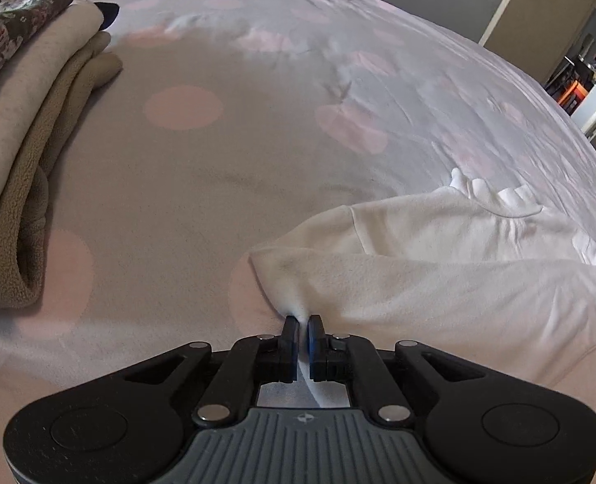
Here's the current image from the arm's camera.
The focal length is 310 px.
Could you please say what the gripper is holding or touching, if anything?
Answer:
The gripper's jaws are at the edge of the white garment, with its fabric between them.
Which sits closer to the camera, point <314, 284> or the bed at <229, 189>, in this frame? Answer in a sentence.
Answer:
In the depth comparison of point <314, 284> and the bed at <229, 189>, the closer one is point <314, 284>.
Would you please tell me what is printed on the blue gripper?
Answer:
The gripper is black, not blue.
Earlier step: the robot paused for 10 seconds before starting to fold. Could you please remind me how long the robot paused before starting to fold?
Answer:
10 seconds
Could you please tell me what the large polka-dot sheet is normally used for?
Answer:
It is normally used to cover a bed.
